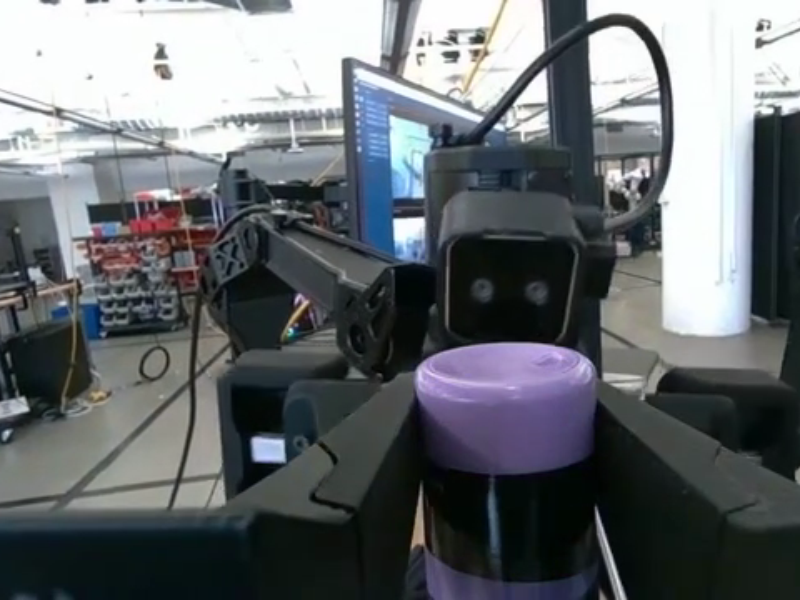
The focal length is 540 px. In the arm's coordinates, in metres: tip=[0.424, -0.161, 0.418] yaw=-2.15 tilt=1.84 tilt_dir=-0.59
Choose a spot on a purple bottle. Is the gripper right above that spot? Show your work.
Purple bottle: at (509, 450)
Spot straight below the gripper: (503, 399)
Gap right in the image ≈ -0.002 m
Gap up in the image ≈ -0.023 m
Image right, in the arm's axes = (cos(yaw), sin(yaw)) = (cos(-2.15), sin(-2.15)) = (-0.547, -0.837)
Image up, in the arm's axes = (-sin(yaw), cos(yaw)) = (0.837, -0.547)
Move = gap right × image right + gap up × image up = -0.002 × (-0.547, -0.837) + (-0.023) × (0.837, -0.547) = (-0.018, 0.014) m
New position = tip + move = (0.424, -0.161) + (-0.018, 0.014) = (0.406, -0.147) m
Distance to move = √((-0.018)² + 0.014²) = 0.023 m
Lined up (within 0.02 m)? 0.023 ≥ 0.02, so no
